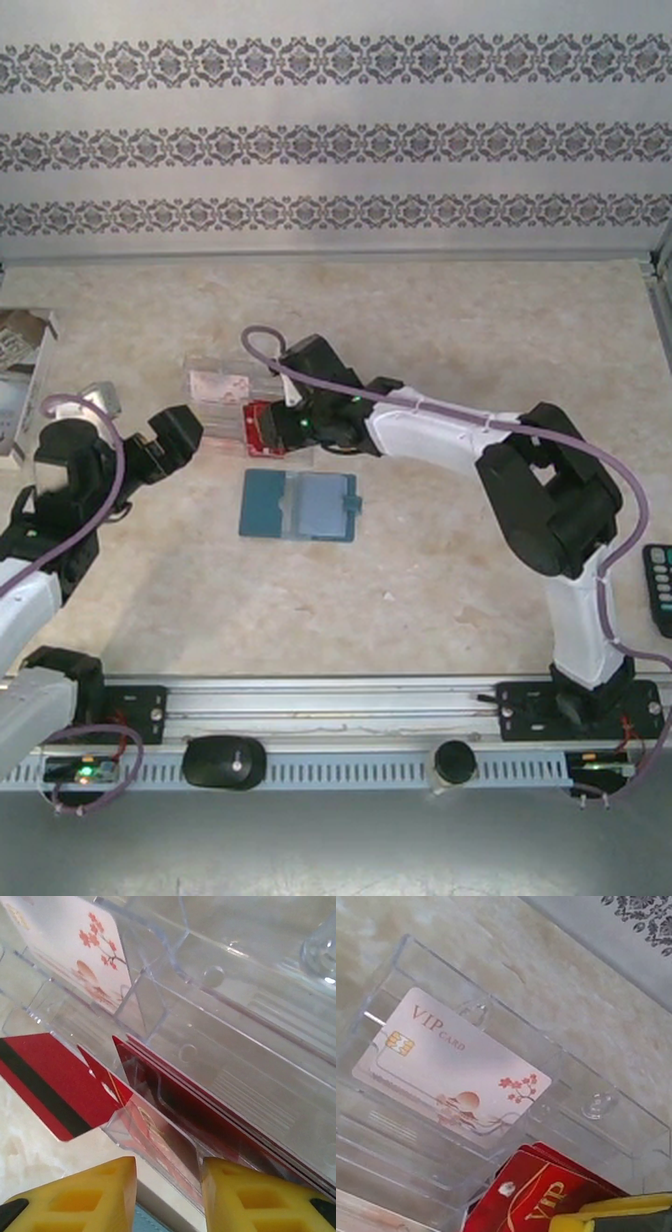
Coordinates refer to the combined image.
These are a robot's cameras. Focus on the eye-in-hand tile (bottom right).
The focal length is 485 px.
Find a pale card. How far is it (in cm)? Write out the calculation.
Pixel: (453, 1063)
Opposite edges: (381, 1029), (517, 1121)
Size in pixels = √((517 − 381)² + (1121 − 1029)²) = 164 px
Real size ≈ 8.4 cm
Distance = focal length × real size / size in pixels = 485 × 8.4 / 164 = 24.8 cm
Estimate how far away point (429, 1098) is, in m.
0.243
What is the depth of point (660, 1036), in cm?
60.4
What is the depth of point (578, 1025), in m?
0.480
